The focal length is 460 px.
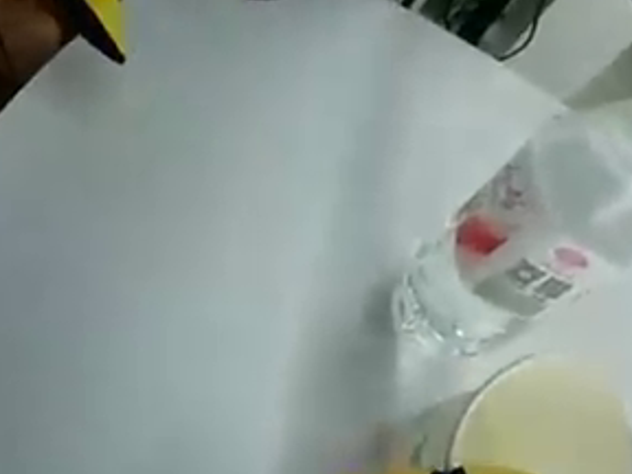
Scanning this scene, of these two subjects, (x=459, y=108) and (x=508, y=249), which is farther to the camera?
(x=459, y=108)

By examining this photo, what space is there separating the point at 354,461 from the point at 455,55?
14.59 inches

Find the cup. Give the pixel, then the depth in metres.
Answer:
[545, 433], 0.116 metres

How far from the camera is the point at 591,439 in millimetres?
116

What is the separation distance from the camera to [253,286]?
0.216 m

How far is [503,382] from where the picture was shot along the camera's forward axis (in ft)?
0.398

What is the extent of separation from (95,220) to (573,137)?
0.203 metres

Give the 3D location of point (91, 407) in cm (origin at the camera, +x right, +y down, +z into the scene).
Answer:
(-9.4, 6.3, 16.2)

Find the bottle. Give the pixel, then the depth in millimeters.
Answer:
[551, 238], 141 millimeters

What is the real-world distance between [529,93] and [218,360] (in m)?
0.412

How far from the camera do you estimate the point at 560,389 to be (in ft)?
0.396

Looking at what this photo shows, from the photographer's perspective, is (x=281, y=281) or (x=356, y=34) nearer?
(x=281, y=281)

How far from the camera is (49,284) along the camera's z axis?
0.180 m

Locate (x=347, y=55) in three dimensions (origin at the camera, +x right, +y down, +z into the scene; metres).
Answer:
(0.019, -0.139, 0.341)

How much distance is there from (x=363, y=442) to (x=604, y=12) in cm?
190.1

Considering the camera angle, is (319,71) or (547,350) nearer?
(547,350)

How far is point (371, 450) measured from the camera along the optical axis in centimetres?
19.0

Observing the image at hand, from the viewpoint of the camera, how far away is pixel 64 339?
171mm

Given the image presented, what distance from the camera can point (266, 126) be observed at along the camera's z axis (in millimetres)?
272
